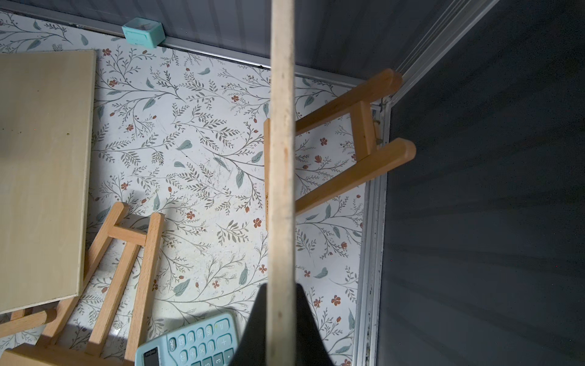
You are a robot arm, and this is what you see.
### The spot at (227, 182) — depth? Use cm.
approx. 41.1 cm

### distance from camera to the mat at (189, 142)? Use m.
approx. 0.422 m

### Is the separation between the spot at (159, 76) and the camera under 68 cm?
yep

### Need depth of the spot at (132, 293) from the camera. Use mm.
approx. 359 mm

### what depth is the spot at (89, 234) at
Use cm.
approx. 37.3 cm

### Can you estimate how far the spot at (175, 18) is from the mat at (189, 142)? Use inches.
approx. 9.7 in

